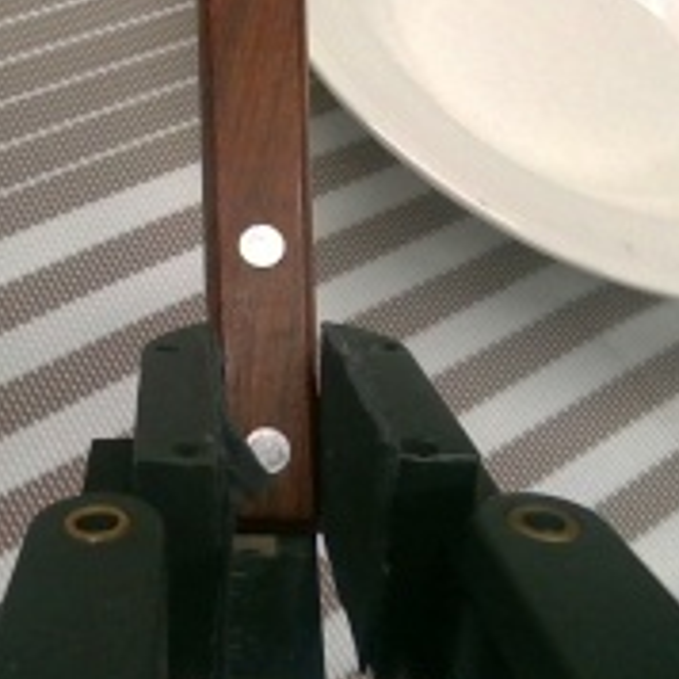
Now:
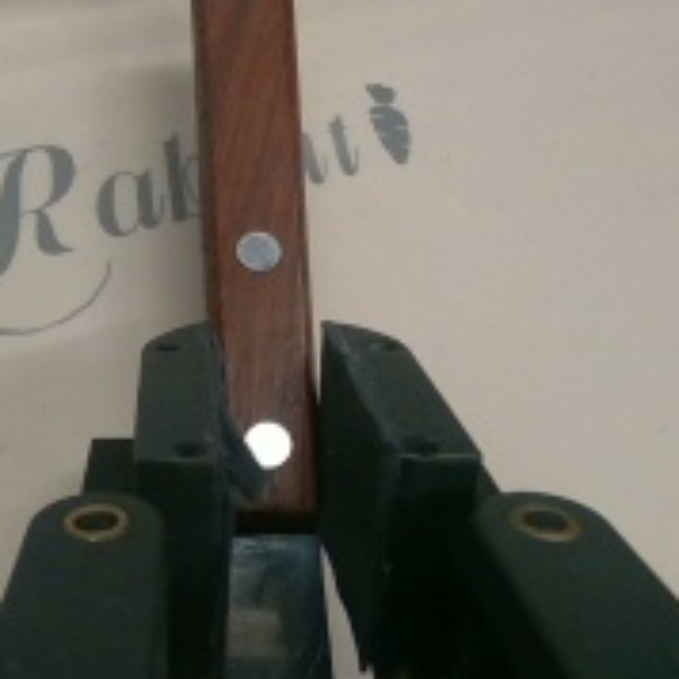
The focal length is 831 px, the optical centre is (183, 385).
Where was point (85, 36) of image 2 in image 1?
out of view
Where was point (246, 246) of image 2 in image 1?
moved
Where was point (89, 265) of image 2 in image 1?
out of view
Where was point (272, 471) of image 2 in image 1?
moved
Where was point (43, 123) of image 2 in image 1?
out of view
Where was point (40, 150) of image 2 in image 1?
out of view
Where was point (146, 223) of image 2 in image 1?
out of view
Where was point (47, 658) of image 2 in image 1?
on the gripper
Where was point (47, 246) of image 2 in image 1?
out of view
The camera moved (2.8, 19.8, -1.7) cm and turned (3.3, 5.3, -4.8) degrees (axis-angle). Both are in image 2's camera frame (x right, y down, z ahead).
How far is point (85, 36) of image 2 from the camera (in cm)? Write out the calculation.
Match in image 1: out of view, so can't triangulate
Depth by eye ≈ 14.9 cm
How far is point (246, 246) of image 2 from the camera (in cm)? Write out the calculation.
Match in image 1: it moved, so can't triangulate
Depth by eye ≈ 10.6 cm
